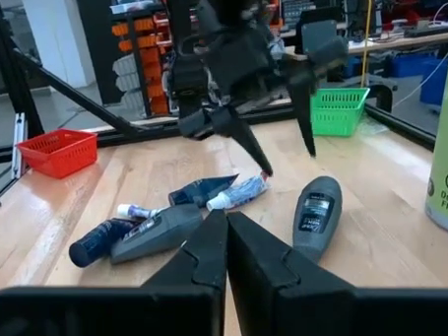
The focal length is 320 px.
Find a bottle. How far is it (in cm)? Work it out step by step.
Pixel: (316, 217)
Opposite edges: (295, 210), (337, 224)
Apparent span = √((337 − 295)² + (224 − 210)²) = 44 px
Actual span ≈ 4.4 cm
Distance from the camera = focal length × actual span ÷ apparent span = 320 × 4.4 ÷ 44 = 32.0 cm
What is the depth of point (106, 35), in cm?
332.2
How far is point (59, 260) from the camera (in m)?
0.378
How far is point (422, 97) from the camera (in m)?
2.803
